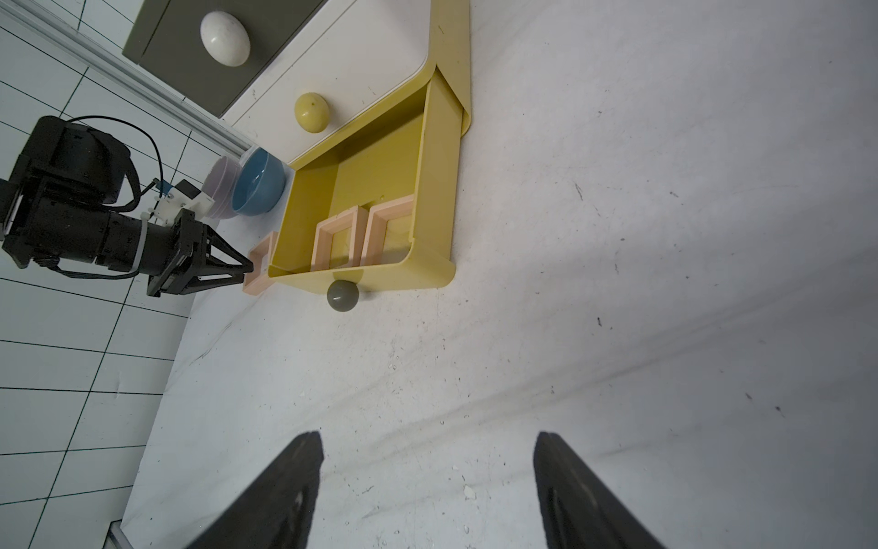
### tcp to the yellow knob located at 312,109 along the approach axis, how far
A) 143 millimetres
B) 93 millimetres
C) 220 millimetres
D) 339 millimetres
C)

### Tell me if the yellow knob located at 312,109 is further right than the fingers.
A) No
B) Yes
A)

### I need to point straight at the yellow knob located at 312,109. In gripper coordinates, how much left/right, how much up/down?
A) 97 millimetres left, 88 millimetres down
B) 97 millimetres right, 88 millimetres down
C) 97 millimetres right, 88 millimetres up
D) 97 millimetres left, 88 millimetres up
D)

